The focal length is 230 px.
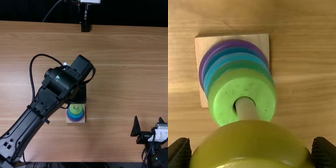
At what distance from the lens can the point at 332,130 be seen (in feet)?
1.125

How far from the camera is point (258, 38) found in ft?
0.854

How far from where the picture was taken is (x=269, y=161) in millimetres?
73

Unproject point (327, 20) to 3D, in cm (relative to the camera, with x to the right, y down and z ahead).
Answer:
(9.4, -8.0, 28.7)

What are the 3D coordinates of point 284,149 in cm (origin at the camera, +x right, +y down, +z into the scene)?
(1.1, 2.2, 7.8)

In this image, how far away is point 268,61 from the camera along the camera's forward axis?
269mm

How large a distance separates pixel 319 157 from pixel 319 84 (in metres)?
0.239

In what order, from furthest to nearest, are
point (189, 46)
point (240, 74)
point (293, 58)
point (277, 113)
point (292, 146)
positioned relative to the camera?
point (277, 113), point (293, 58), point (189, 46), point (240, 74), point (292, 146)

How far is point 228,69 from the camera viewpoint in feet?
0.596

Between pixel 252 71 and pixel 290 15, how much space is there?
0.135 m

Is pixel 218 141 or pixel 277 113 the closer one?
pixel 218 141

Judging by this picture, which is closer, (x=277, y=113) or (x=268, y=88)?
(x=268, y=88)

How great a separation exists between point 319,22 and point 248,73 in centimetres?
15.9

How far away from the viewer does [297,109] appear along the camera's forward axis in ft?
1.054

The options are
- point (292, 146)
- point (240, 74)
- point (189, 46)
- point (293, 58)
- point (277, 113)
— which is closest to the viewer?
point (292, 146)

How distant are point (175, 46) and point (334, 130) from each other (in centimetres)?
25.0

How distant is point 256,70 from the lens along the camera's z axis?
0.181m

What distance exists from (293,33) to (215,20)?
97mm

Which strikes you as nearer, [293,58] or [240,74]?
[240,74]

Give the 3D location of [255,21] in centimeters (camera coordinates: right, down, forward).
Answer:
(0.5, -7.5, 27.3)

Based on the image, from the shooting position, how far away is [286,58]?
0.295m

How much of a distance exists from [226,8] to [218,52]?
0.212 ft

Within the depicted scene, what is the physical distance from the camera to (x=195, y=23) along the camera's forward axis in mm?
264
